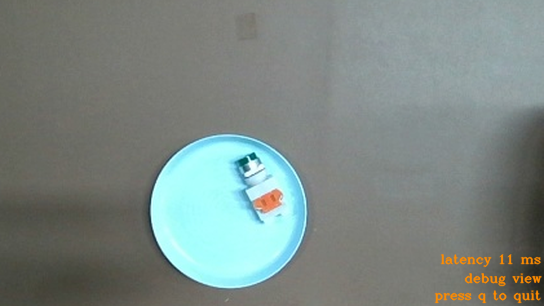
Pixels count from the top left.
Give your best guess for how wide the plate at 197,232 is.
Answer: Around 18.4 cm, I'd say.
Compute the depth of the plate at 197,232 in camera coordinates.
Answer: Depth: 60.2 cm.
